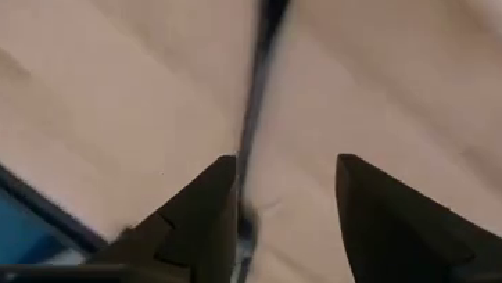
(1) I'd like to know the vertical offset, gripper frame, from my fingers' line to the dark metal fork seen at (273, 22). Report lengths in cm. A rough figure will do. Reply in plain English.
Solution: In the wrist view, the vertical jog that puts the tool tip in line with the dark metal fork seen at (273, 22) is 2 centimeters up.
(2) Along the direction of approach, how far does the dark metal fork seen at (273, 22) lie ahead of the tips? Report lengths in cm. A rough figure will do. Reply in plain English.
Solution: The approach depth from the fingertips to the dark metal fork seen at (273, 22) is about 6 centimeters.
